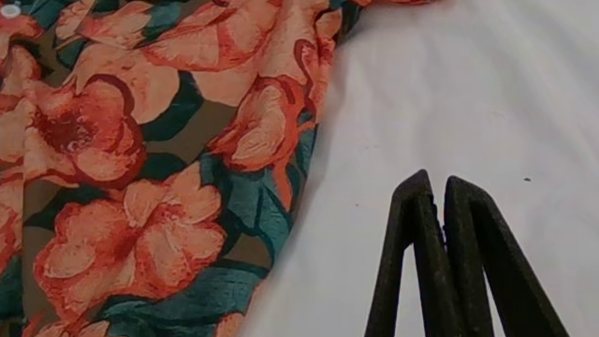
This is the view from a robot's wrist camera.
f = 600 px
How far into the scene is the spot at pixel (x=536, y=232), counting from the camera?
Roughly 0.301 m from the viewpoint.
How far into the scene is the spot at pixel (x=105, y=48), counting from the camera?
Roughly 0.427 m from the viewpoint.
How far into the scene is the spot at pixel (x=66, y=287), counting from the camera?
Roughly 0.313 m from the viewpoint.
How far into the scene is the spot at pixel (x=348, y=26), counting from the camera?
Roughly 0.416 m from the viewpoint.
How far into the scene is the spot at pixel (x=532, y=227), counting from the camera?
Roughly 0.303 m from the viewpoint.
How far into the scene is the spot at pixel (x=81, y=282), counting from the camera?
Roughly 0.318 m from the viewpoint.
